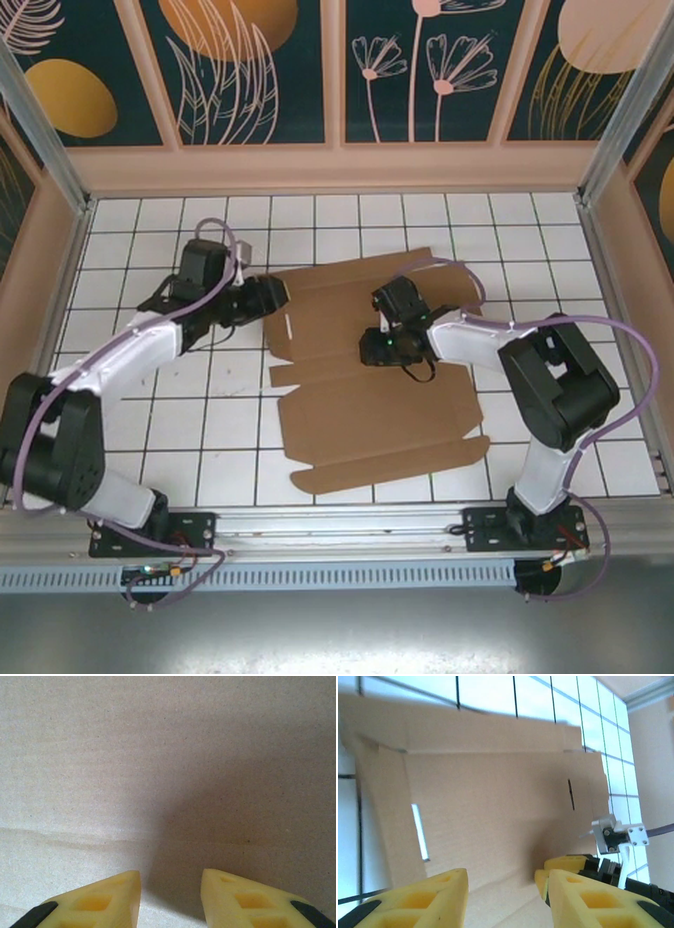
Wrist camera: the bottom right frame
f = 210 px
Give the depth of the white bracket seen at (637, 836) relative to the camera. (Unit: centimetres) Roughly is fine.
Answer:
21 cm
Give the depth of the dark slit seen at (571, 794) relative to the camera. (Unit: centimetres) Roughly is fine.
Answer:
39 cm
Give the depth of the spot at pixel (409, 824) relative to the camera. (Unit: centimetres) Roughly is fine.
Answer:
20 cm
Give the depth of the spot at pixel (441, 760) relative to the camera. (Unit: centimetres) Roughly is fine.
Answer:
23 cm
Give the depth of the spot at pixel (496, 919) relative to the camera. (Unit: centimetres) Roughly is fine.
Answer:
25 cm
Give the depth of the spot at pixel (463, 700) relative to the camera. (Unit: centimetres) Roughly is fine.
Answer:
26 cm
